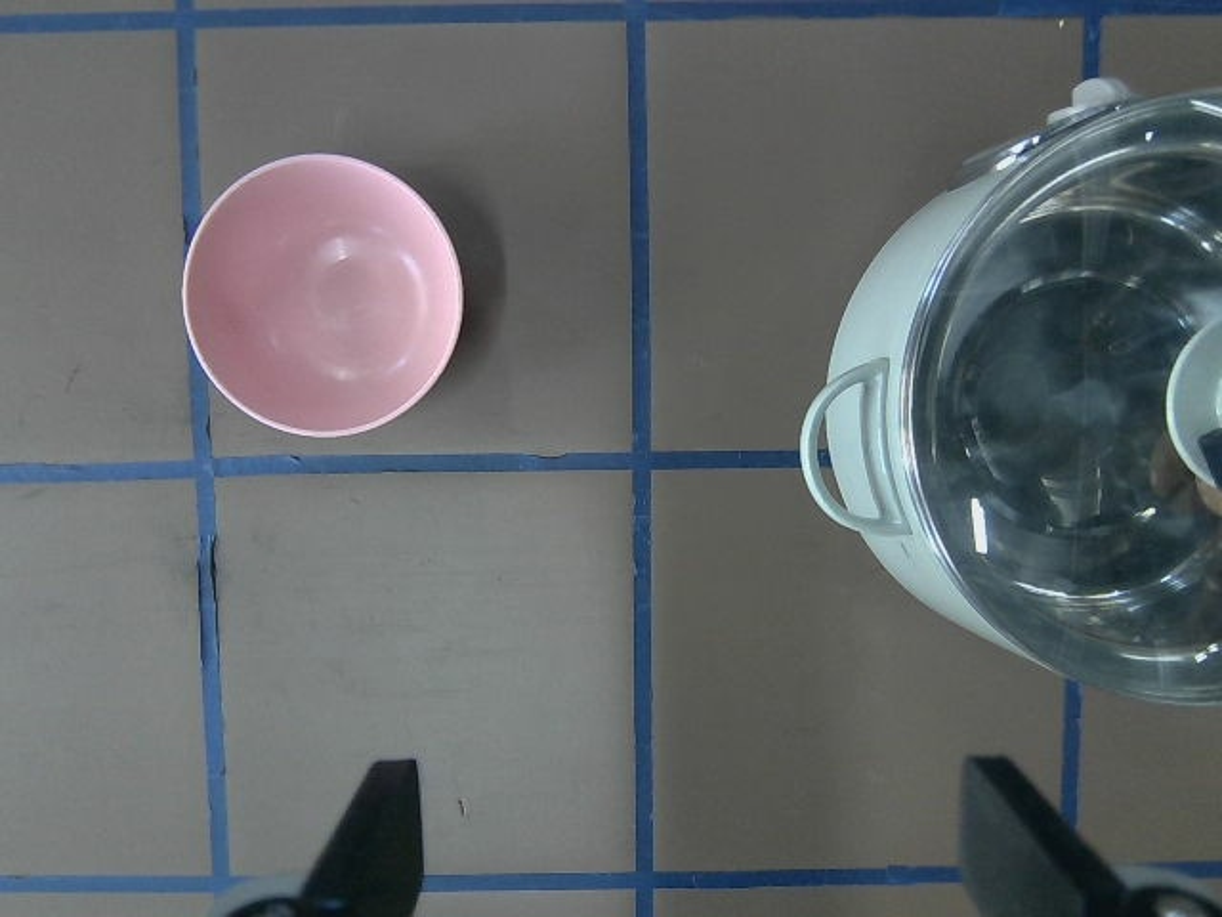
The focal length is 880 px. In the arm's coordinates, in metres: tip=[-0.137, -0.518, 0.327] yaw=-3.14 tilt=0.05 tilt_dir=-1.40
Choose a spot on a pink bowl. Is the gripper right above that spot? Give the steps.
Pink bowl: at (319, 277)
Spot straight below the gripper: (644, 532)
Offset right in the image ≈ -0.172 m
Offset up in the image ≈ 0.139 m
Image right, in the arm's axes = (cos(yaw), sin(yaw)) = (cos(-3.14), sin(-3.14)) = (-1.000, -0.002)
Image up, in the arm's axes = (-sin(yaw), cos(yaw)) = (0.002, -1.000)
Move = offset right * image right + offset up * image up = -0.172 * (-1.000, -0.002) + 0.139 * (0.002, -1.000) = (0.172, -0.139) m
Goal = tip + move = (-0.137, -0.518) + (0.172, -0.139) = (0.035, -0.657) m
Length of the move = sqrt(0.172^2 + (-0.139)^2) = 0.221 m
Lined up (within 0.02 m)? 0.221 >= 0.02, so no
